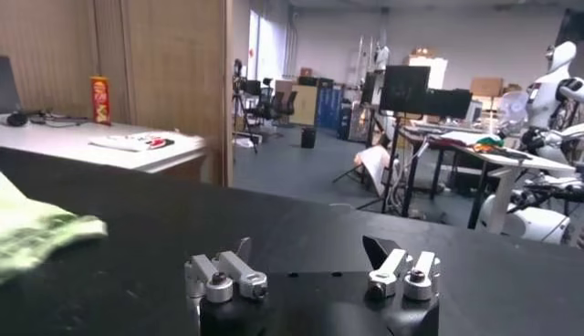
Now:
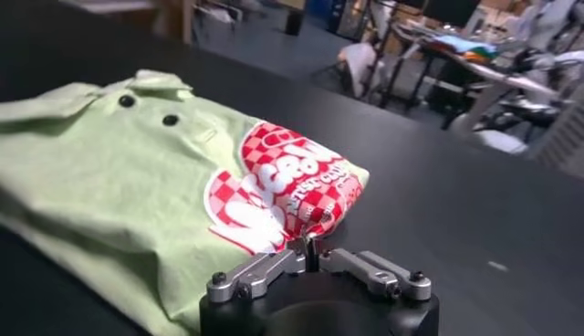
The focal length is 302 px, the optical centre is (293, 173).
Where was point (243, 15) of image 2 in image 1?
[262, 139]
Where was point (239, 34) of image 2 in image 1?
[261, 155]
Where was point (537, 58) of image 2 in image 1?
[545, 136]
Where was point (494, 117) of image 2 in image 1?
[523, 196]
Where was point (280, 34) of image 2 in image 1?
[297, 148]
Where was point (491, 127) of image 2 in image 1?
[524, 205]
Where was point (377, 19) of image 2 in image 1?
[383, 124]
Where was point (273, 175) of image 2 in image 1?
hidden
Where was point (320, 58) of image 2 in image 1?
[338, 164]
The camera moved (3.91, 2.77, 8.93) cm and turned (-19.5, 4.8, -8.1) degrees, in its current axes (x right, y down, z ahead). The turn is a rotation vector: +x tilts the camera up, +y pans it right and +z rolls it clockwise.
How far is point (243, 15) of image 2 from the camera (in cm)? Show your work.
Match in image 1: (262, 139)
Lens distortion: small
Corrected for the turn = (262, 139) rotated by (19.5, -4.8, 8.1) degrees = (245, 19)
Disparity in y = 19 - 15 = 4 px, too small to triangulate
Depth ≈ 496.7 cm
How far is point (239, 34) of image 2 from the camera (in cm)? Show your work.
Match in image 1: (261, 155)
Lens distortion: small
Corrected for the turn = (261, 155) rotated by (19.5, -4.8, 8.1) degrees = (242, 38)
Disparity in y = 38 - 34 = 4 px, too small to triangulate
Depth ≈ 394.1 cm
